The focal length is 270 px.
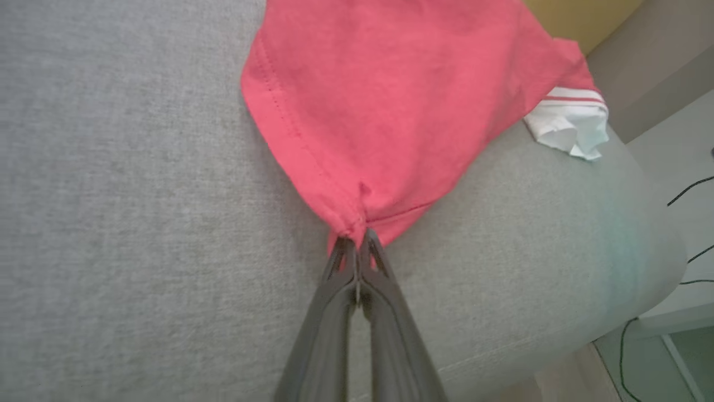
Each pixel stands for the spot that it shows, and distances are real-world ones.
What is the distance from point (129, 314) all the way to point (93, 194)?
0.042 metres

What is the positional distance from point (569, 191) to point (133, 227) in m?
0.313

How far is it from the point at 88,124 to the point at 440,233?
0.163 metres

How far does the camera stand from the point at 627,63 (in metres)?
0.664

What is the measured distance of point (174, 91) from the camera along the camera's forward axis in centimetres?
11.5

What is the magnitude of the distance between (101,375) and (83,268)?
1.31 inches

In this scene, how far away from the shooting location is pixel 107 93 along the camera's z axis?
0.102 meters

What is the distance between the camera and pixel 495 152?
0.208 metres

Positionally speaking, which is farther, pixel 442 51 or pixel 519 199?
pixel 519 199

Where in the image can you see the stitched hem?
(295,134)

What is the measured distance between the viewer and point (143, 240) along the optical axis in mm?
92

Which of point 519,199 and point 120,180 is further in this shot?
point 519,199

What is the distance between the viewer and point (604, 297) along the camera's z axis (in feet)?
0.749

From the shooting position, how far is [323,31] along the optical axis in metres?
0.126

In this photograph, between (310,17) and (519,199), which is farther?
(519,199)

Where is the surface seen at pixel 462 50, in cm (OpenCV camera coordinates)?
(6.3, -9.8, 16.2)

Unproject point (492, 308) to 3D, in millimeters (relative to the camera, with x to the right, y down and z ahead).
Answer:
(80, 56, 160)

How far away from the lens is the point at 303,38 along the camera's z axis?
0.406ft
